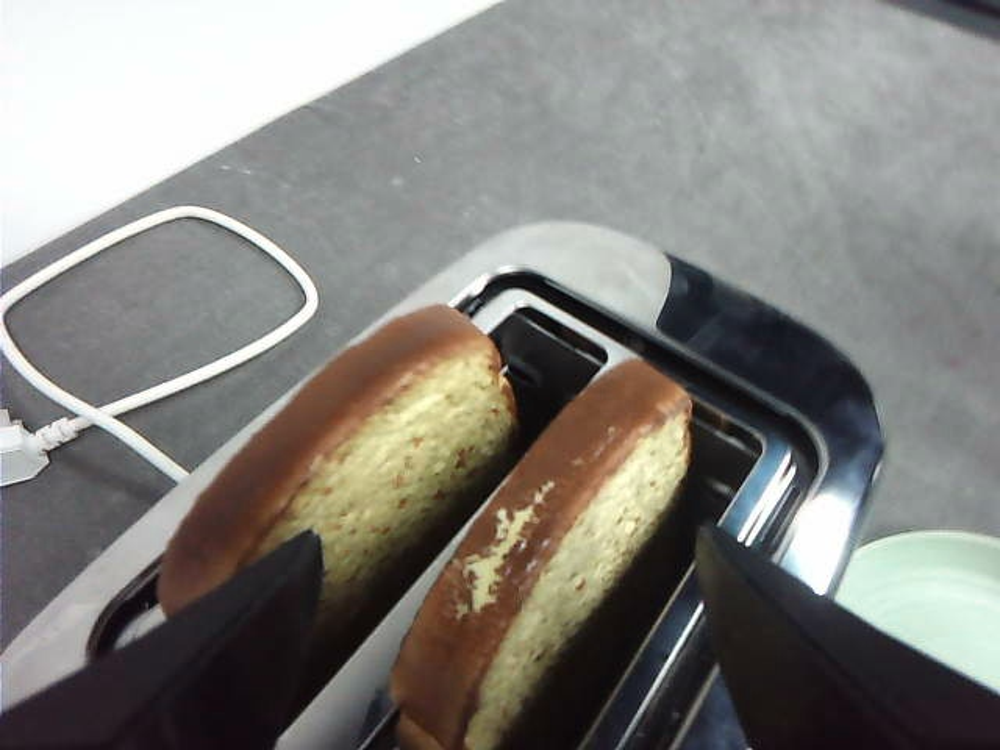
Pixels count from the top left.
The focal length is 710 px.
Cam-frame fingertip up/down to face the plate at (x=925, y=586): down
tool tip to the white plug at (x=22, y=453) (inches): 14.6
end effector to the bread at (x=564, y=527) axial (inches): 0.7
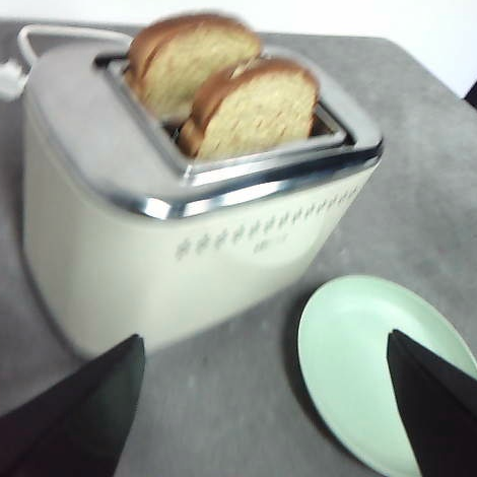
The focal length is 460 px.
Cam-frame fingertip up/down to face the bread at (x=175, y=53): up
tool tip to the plate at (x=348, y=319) (inches): 14.9
end effector to the bread at (x=175, y=53) axial (inches): 8.6
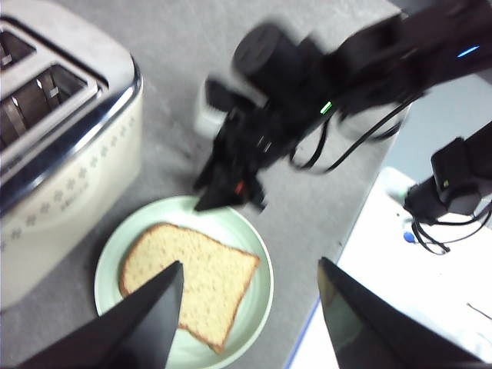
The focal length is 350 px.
Cam-frame fingertip up/down to face the bread: down
tool tip to the plate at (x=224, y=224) (inches): 13.6
end effector to the toaster axial (inches): 8.5
